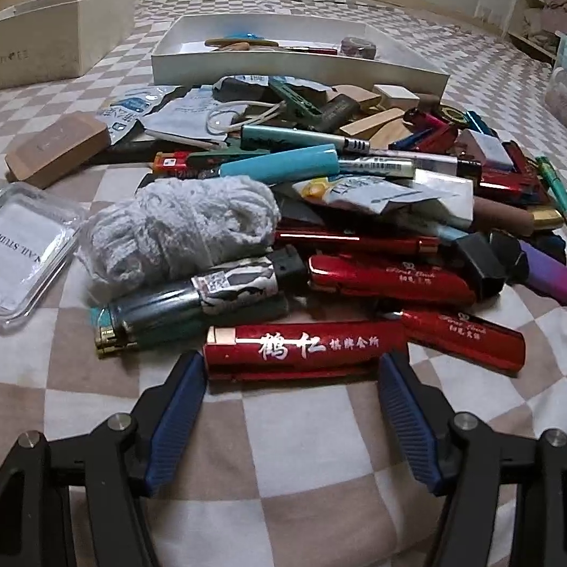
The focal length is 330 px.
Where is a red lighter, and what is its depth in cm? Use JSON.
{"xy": [266, 350], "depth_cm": 11.4}
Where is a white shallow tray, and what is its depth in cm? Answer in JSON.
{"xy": [183, 59], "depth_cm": 24.1}
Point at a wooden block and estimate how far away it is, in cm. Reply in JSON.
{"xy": [366, 97], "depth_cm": 26.5}
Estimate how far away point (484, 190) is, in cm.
18.9
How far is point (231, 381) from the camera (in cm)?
11.6
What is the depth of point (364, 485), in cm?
9.4
